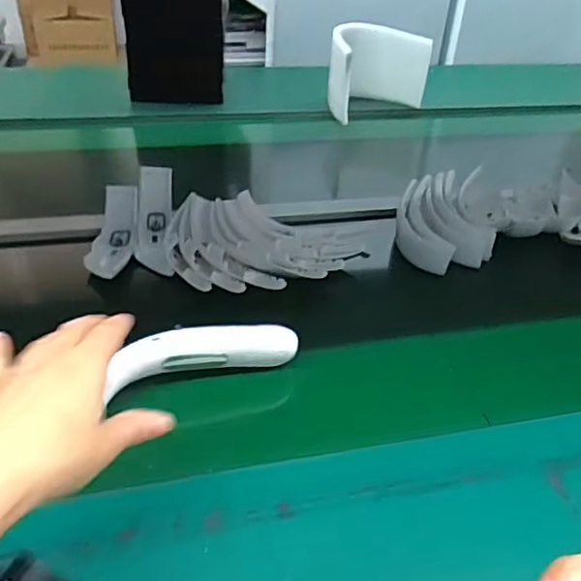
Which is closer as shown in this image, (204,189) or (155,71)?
(155,71)

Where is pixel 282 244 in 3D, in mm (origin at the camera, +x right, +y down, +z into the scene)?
(-10, -55, 682)

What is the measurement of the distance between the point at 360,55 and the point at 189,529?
3.234 ft

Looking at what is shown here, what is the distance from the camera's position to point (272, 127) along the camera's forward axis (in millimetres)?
1479

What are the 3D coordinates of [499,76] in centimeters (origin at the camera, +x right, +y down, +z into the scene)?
(56.6, -57.9, 153.5)

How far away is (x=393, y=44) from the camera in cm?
110.5

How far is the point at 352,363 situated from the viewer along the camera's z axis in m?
0.573

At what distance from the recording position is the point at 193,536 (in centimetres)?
39.1

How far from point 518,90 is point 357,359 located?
4.215 ft

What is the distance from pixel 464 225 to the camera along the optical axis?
721mm

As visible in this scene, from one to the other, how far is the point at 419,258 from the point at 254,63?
1.063 meters

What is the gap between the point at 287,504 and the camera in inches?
16.32

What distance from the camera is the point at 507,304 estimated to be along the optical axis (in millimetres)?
745

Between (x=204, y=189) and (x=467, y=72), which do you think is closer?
(x=204, y=189)

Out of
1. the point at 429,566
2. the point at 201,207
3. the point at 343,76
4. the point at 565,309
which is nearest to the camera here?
the point at 429,566

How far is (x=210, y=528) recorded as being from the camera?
39.9 cm

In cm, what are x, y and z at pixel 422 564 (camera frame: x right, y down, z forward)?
(8.5, 17.5, 36.2)

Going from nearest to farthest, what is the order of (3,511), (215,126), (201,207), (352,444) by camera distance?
(3,511)
(352,444)
(201,207)
(215,126)

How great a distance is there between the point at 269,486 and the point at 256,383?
15.3 cm

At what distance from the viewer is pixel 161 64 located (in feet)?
3.668

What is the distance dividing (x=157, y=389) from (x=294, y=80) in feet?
4.085

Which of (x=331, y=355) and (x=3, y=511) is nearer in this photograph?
(x=3, y=511)

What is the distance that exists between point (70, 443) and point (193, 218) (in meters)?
0.479
